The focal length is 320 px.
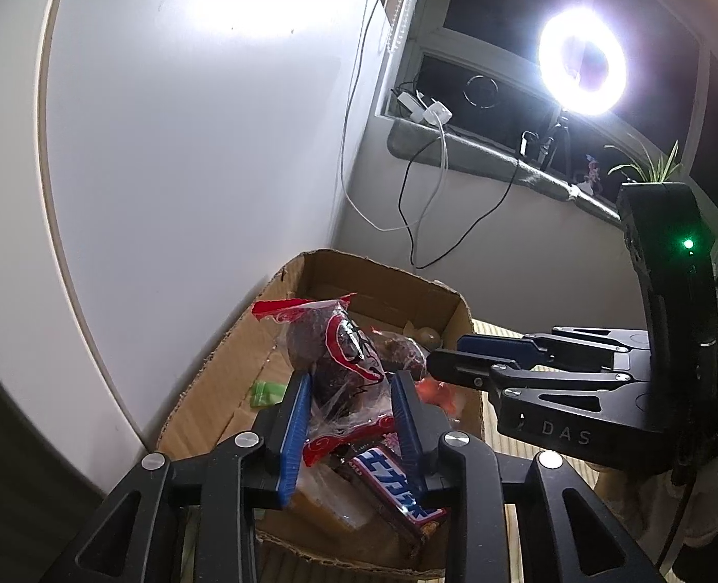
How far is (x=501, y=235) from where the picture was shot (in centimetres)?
64.9

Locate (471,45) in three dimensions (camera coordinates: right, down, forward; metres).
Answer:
(0.478, -1.038, 0.969)

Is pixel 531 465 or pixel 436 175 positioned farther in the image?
pixel 436 175

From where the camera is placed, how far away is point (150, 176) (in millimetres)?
100

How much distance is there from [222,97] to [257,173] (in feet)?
0.252

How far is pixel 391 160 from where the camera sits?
0.610m

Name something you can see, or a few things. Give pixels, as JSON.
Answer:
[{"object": "ring light", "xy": [581, 62]}]

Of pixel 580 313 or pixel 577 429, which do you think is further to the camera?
pixel 580 313

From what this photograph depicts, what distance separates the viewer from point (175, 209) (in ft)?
0.410

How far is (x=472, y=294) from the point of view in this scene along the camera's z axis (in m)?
0.734

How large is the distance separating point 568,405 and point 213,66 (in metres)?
0.207

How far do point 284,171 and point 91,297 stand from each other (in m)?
0.204

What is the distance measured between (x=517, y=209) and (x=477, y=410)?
558 millimetres

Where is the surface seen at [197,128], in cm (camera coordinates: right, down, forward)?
(-7.4, -7.6, 11.8)

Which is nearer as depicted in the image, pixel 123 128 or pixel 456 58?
pixel 123 128

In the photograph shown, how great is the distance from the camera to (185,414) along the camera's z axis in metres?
0.147

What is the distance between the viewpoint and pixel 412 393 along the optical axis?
3.95 inches

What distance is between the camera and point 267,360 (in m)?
0.259
